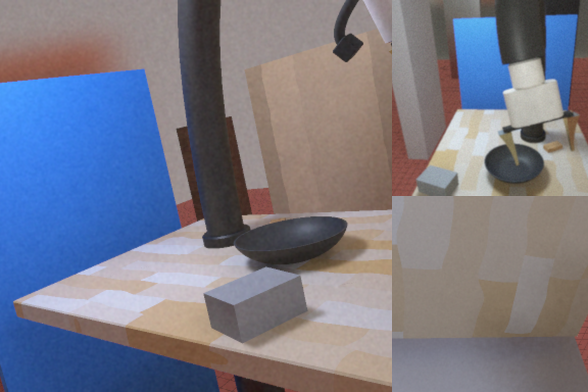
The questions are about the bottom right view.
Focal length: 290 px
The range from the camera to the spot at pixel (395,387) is 404 mm.
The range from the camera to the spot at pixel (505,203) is 283 mm.
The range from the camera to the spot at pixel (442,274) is 344 mm.
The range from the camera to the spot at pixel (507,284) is 364 mm.
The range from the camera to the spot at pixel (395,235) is 303 mm.
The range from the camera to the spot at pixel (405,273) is 339 mm.
